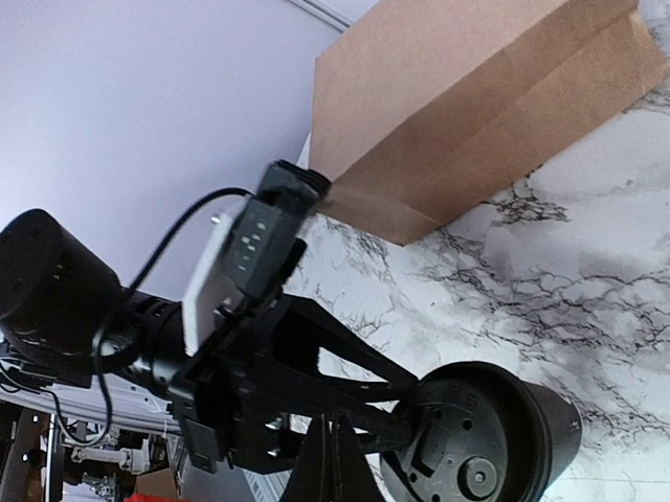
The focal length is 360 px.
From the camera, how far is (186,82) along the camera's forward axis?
0.61m

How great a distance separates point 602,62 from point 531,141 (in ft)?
0.29

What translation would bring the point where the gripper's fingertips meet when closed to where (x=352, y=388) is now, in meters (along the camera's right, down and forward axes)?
(0.014, 0.028, 0.100)

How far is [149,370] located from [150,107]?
0.59 metres

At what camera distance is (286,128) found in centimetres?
72.1

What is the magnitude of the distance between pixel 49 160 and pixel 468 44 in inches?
27.13

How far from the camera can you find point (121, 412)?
28.03 inches

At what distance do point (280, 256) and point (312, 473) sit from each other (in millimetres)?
84

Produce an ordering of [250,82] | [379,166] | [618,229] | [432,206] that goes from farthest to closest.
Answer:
[250,82]
[432,206]
[379,166]
[618,229]

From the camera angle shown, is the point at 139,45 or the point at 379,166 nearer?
the point at 379,166

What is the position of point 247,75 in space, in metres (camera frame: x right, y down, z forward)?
(-0.158, -0.347, 0.662)

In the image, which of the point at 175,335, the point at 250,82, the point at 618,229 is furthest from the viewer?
the point at 250,82

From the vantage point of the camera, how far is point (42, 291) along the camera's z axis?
116 mm

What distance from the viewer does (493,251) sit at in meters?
0.28

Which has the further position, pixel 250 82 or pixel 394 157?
pixel 250 82

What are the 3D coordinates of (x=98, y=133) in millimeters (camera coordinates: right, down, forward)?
(-423, -213, 559)

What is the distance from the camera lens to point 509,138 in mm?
246

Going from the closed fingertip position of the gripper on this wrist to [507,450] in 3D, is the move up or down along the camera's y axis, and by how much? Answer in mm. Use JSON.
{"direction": "down", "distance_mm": 26}

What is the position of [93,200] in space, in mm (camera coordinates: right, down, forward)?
(-438, -90, 581)

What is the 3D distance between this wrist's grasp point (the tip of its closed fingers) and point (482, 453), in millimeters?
74

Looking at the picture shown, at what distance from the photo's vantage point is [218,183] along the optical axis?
688mm

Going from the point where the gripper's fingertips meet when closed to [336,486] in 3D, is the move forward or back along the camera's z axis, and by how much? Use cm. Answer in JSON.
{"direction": "back", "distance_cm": 3.0}

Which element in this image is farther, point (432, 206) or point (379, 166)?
point (432, 206)

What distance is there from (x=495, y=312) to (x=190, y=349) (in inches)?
8.85

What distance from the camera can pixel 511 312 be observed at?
0.25m

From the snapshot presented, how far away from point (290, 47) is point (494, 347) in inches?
27.45

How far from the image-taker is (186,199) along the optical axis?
0.67 meters
